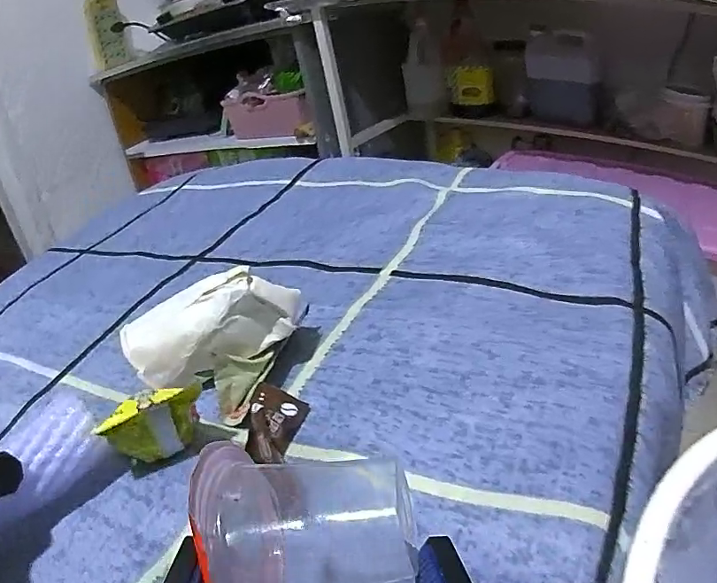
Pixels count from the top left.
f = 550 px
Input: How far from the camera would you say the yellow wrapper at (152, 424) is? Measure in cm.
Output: Looks like 21 centimeters.
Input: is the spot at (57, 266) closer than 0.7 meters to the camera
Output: yes
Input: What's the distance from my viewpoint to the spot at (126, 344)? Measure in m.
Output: Somewhere near 0.25 meters.
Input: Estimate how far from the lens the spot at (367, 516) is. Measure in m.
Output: 0.11 meters.
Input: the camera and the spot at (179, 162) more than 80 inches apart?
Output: no
